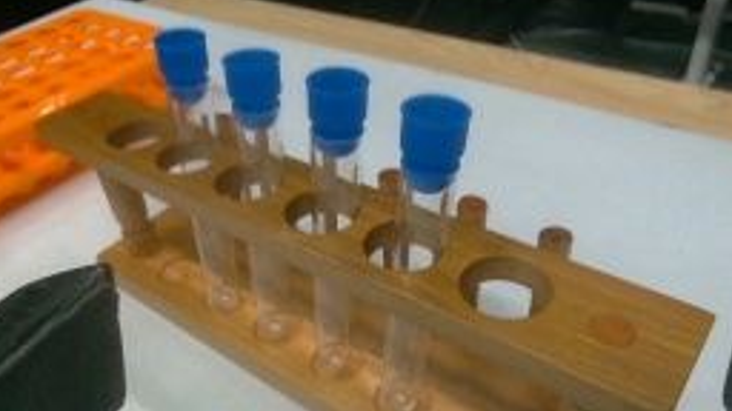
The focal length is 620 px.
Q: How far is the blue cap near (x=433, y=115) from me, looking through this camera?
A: 14.0 cm.
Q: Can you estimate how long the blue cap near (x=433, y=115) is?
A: 2.2 cm.
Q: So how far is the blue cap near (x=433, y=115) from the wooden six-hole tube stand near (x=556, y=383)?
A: 6.6 cm.
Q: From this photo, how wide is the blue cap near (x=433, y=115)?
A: 1.4 cm.
